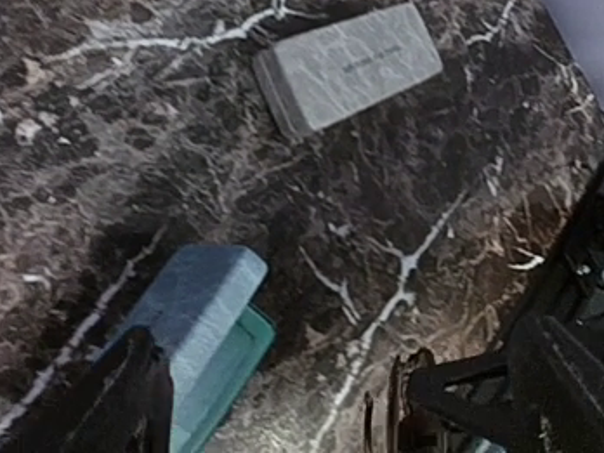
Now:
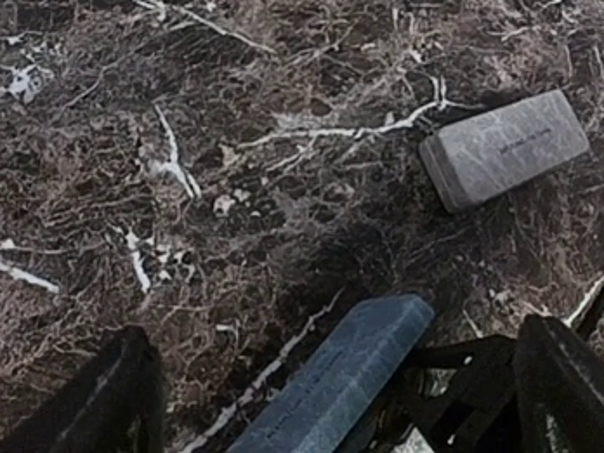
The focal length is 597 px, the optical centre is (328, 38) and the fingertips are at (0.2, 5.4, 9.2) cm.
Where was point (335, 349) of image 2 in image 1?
[156, 307]
